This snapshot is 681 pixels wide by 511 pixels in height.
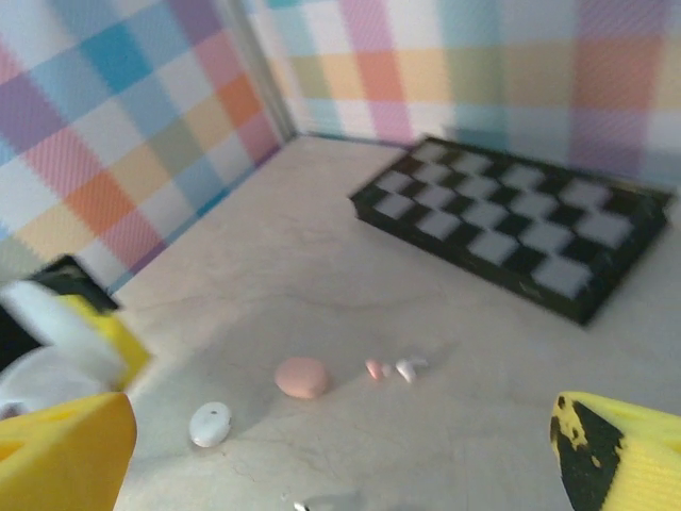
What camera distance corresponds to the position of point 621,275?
1.403 feet

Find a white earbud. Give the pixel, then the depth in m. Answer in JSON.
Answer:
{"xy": [408, 368], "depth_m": 0.433}

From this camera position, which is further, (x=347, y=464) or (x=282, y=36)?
(x=282, y=36)

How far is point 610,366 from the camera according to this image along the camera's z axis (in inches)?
14.95

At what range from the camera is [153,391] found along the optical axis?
543 millimetres

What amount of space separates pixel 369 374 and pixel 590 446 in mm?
388

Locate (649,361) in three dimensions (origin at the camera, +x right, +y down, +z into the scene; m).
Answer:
(0.282, 0.094, 0.372)

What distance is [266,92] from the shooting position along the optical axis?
0.909 metres

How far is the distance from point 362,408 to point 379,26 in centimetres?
56.2

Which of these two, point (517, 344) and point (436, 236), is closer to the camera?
point (517, 344)

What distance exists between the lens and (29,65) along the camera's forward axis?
2.025 ft

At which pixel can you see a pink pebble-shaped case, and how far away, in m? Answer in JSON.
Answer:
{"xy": [303, 377], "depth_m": 0.452}

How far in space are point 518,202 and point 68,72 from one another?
699 millimetres

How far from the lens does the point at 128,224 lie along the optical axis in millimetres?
782

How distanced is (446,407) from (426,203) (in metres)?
0.270

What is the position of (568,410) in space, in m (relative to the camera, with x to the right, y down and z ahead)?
(0.048, 0.032, 0.086)

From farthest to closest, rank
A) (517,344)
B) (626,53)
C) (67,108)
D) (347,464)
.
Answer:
1. (67,108)
2. (626,53)
3. (517,344)
4. (347,464)

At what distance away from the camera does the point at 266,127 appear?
95.0 cm

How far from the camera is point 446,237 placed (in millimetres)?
506

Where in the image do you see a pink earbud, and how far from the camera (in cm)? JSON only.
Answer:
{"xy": [376, 369], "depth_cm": 44.7}
